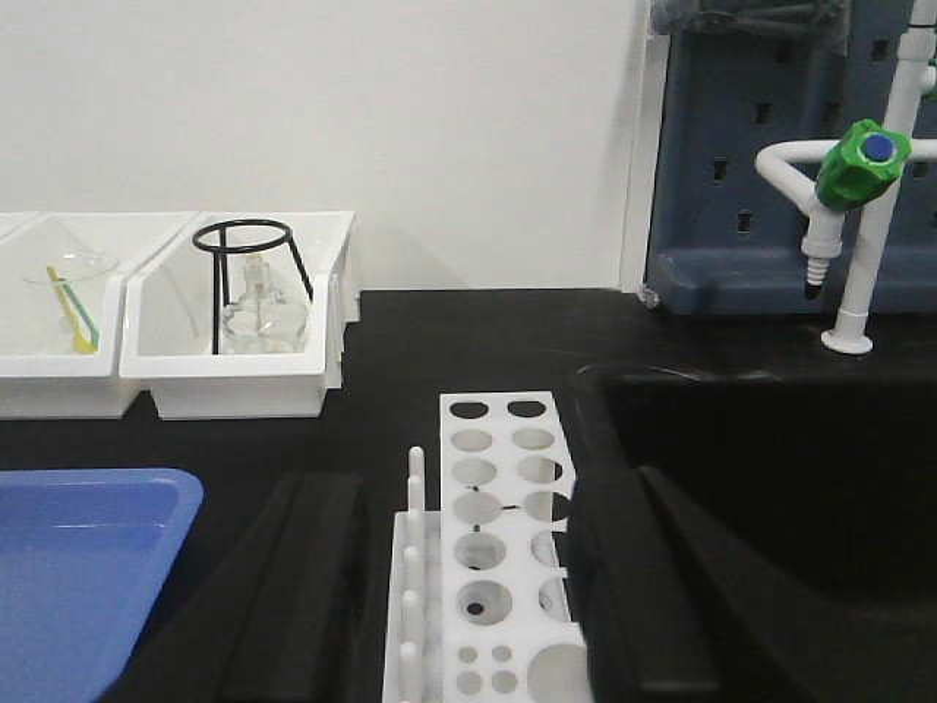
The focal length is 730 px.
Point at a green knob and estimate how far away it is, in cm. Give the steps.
Position in the image: (864, 164)
Edge pixels: (837, 145), (885, 190)
Span in pixels = √((885 - 837)² + (190 - 145)²) = 66 px
Physical span ≈ 3.8 cm
Distance from the camera = focal length · physical span / span in pixels = 730 · 3.8 / 66 = 42.0 cm
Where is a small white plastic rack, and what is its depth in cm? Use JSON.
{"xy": [196, 384], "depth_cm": 56.8}
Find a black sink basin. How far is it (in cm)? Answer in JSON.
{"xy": [788, 489], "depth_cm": 68.5}
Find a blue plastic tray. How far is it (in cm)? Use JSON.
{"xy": [92, 538], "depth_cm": 46.5}
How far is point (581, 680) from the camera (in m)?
0.267
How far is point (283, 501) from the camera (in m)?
0.106
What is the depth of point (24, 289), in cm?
66.1
